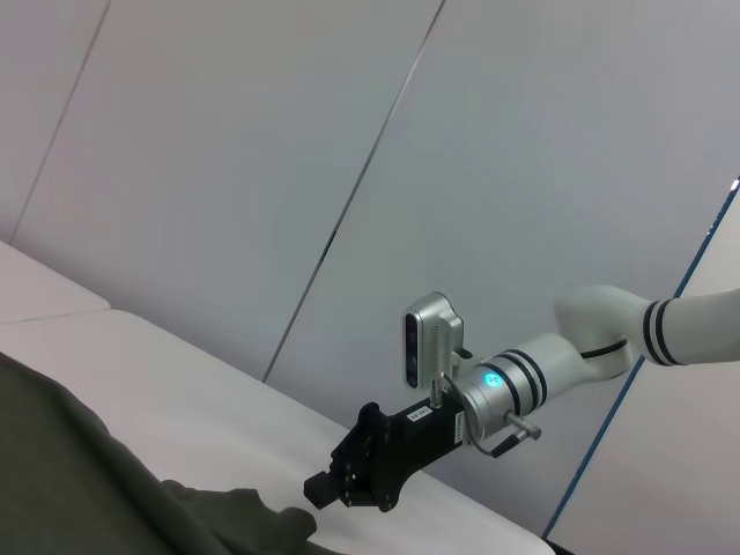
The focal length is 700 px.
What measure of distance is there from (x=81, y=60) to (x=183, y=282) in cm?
29.8

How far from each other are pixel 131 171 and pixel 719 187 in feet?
2.22

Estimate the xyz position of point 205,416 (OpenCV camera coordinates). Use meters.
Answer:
(-0.148, 0.127, 0.665)

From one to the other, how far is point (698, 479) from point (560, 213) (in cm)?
188.8

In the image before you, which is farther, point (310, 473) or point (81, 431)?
point (310, 473)

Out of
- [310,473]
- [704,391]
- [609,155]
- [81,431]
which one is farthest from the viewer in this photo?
[704,391]

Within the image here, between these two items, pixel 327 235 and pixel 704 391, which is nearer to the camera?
pixel 327 235

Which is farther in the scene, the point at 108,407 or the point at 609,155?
the point at 609,155

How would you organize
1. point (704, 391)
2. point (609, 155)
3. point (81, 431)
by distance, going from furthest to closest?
point (704, 391), point (609, 155), point (81, 431)

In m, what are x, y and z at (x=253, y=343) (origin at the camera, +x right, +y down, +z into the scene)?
(-0.133, 0.076, 0.859)

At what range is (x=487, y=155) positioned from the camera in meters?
0.80

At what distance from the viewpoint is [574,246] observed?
0.79m

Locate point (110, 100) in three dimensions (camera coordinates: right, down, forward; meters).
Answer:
(-0.308, -0.222, 0.868)

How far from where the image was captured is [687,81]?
766 mm

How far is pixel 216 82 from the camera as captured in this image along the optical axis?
847 millimetres

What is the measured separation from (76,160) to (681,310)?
0.70m

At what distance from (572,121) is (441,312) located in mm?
335

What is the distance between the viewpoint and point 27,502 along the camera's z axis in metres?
0.42

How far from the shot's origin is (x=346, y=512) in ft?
2.01

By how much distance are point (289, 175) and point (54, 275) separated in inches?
12.24

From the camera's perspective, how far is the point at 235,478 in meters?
0.58

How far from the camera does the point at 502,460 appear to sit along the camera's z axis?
32.18 inches

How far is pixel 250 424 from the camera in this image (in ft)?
2.28
